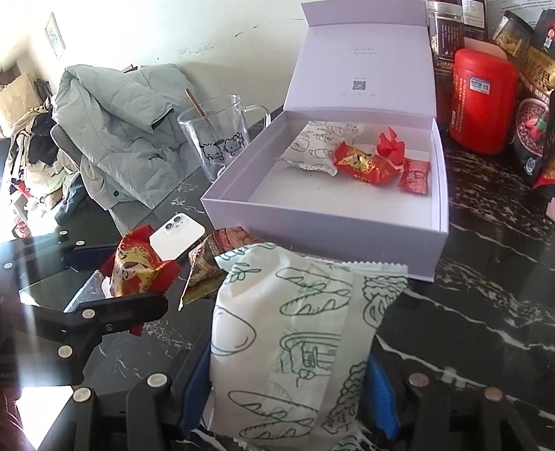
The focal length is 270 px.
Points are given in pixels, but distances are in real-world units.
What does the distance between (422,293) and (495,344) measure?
81 millimetres

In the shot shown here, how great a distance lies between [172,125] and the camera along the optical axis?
0.823m

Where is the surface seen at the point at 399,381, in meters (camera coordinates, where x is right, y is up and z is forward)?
(0.039, -0.048, 0.069)

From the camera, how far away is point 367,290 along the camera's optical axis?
10.0 centimetres

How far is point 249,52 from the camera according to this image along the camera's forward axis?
674 millimetres

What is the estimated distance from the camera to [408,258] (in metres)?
0.198

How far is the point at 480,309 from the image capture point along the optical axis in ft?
0.561

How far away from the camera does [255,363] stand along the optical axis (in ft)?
0.267

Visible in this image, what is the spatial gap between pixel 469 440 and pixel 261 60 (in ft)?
2.757

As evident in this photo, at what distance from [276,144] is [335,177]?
0.105m

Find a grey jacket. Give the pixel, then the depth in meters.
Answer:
[122, 127], 0.715 meters

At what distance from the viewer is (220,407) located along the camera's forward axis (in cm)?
7.6

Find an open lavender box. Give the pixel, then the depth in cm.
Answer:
(324, 219), 20.7 cm

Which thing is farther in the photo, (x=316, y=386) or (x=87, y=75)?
(x=87, y=75)

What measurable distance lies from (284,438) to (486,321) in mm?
192

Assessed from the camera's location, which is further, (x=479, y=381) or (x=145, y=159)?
(x=145, y=159)

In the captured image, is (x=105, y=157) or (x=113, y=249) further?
(x=105, y=157)

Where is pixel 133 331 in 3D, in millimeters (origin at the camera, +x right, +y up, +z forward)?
(-89, -62, 139)

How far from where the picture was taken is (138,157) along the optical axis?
0.712 m
